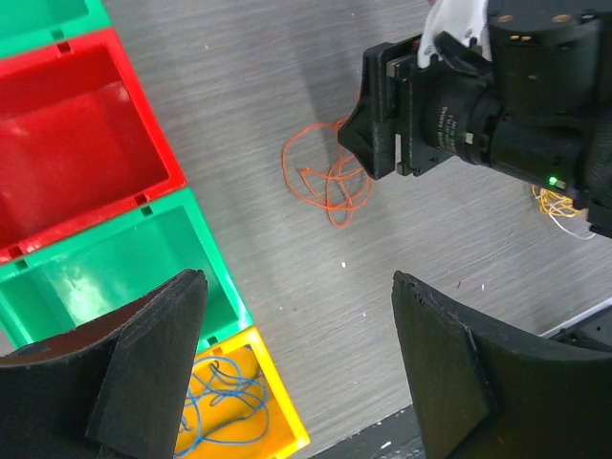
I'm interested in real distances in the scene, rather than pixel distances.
How much is the distance from the spot at pixel (x=489, y=32) to the spot at pixel (x=13, y=296)?
Answer: Approx. 35.9 cm.
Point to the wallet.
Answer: Wallet not found.
